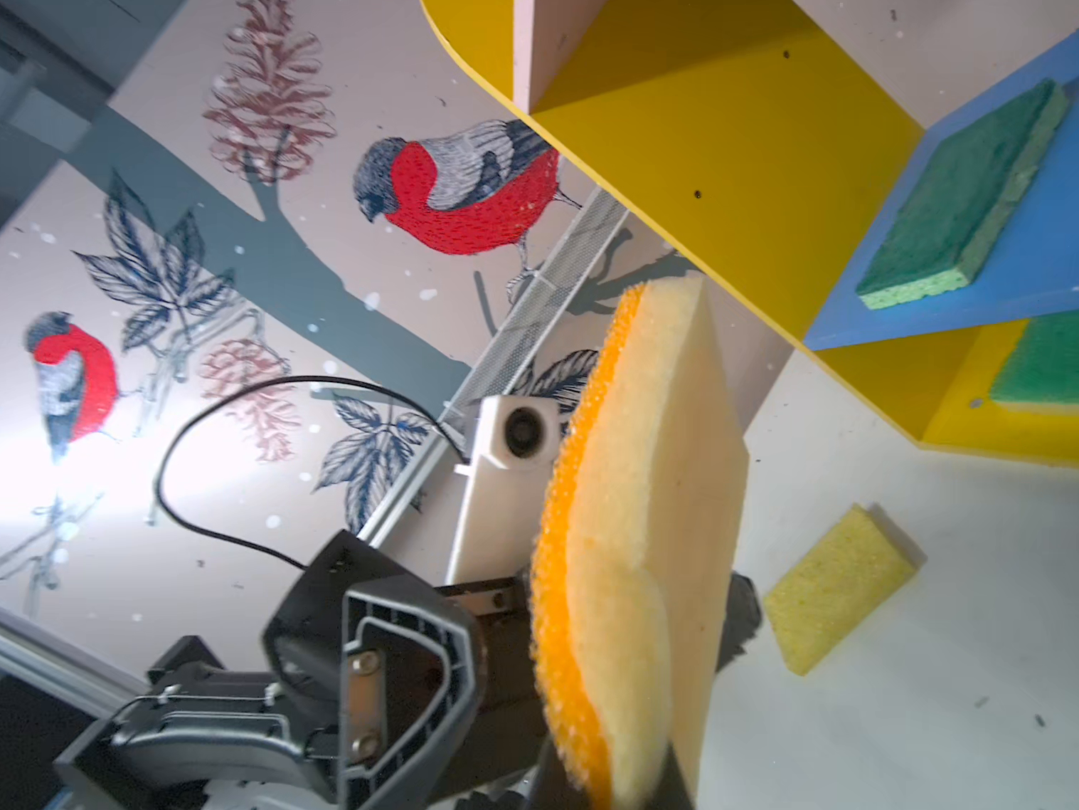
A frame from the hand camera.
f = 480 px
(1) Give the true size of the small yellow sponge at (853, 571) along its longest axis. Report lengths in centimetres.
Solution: approximately 11.8 centimeters
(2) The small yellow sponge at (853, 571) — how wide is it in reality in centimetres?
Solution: approximately 6.8 centimeters
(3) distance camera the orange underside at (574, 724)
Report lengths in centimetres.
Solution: approximately 6.9 centimeters
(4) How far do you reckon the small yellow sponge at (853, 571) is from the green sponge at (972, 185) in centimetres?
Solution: approximately 26.1 centimeters
